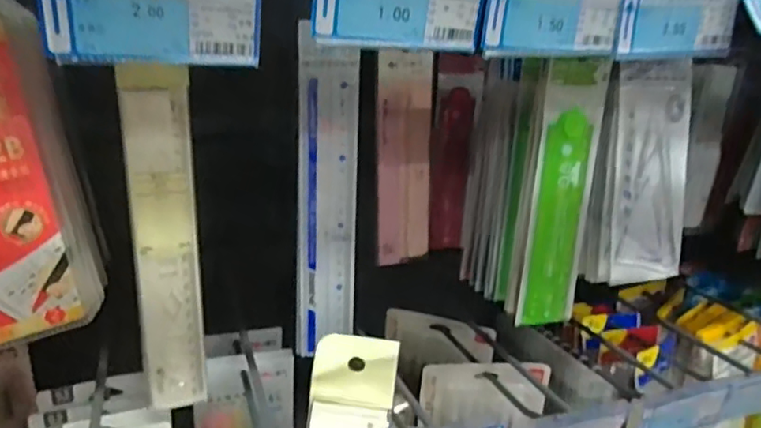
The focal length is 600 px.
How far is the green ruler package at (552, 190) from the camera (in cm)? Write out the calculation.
Edges: (580, 57), (534, 325)
Real size ≈ 20.1 cm
Size in the image = √((580 − 534)² + (325 − 57)²) = 272 px
Depth = focal length × real size ÷ size in the image = 600 × 20.1 ÷ 272 = 44.3 cm
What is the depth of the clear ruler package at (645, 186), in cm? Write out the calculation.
Edges: (653, 60), (646, 282)
Real size ≈ 17.1 cm
Size in the image = √((653 − 646)² + (282 − 60)²) = 222 px
Depth = focal length × real size ÷ size in the image = 600 × 17.1 ÷ 222 = 46.2 cm
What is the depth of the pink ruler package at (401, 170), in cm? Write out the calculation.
Edges: (405, 50), (398, 264)
Real size ≈ 19.1 cm
Size in the image = √((405 − 398)² + (264 − 50)²) = 214 px
Depth = focal length × real size ÷ size in the image = 600 × 19.1 ÷ 214 = 53.6 cm
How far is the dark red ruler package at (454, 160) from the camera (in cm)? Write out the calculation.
Edges: (462, 55), (445, 248)
Real size ≈ 19.4 cm
Size in the image = √((462 − 445)² + (248 − 55)²) = 194 px
Depth = focal length × real size ÷ size in the image = 600 × 19.4 ÷ 194 = 60.0 cm
